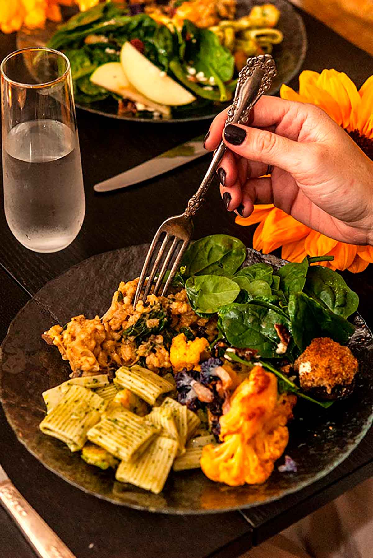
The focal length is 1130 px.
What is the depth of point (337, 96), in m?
0.82
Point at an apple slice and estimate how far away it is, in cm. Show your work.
Location: (124, 86)
Opposite edges: (96, 68), (169, 116)
Size in pixels = √((169 - 96)² + (116 - 68)²) = 87 px
Physical size ≈ 7.4 cm
Depth = focal length · physical size / size in pixels = 1130 · 7.4 / 87 = 96.1 cm
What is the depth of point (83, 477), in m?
0.63
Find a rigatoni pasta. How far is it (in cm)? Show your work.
Location: (121, 434)
Opposite edges: (87, 436), (158, 430)
Size in pixels = √((158 - 87)² + (436 - 430)²) = 71 px
Physical size ≈ 4.0 cm
Depth = focal length · physical size / size in pixels = 1130 · 4.0 / 71 = 63.7 cm
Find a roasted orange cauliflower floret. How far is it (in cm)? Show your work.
Location: (251, 433)
Opposite edges: (227, 483), (275, 377)
Size in pixels = √((275 - 227)² + (483 - 377)²) = 116 px
Physical size ≈ 6.5 cm
Depth = focal length · physical size / size in pixels = 1130 · 6.5 / 116 = 63.3 cm
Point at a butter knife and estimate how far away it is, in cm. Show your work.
Location: (155, 165)
Opposite edges: (96, 191), (202, 146)
Size in pixels = √((202 - 96)² + (191 - 146)²) = 115 px
Physical size ≈ 9.1 cm
Depth = focal length · physical size / size in pixels = 1130 · 9.1 / 115 = 89.4 cm
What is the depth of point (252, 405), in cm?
63.2
